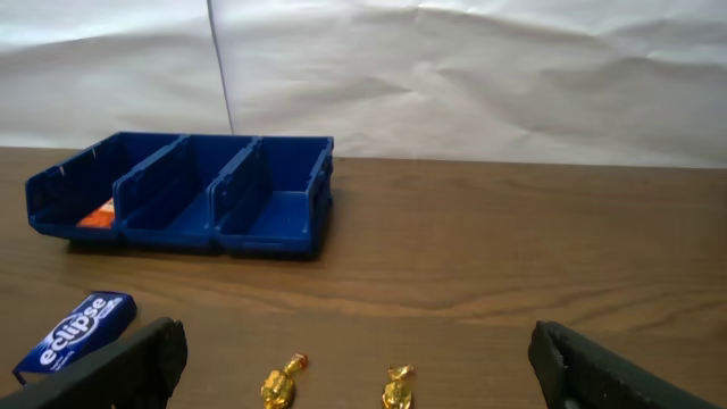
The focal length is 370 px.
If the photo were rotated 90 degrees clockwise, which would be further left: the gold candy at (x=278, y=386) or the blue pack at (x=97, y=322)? the gold candy
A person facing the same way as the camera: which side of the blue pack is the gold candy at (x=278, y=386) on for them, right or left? right
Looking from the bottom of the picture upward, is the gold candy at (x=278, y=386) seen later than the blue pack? no
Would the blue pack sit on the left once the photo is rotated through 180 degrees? no
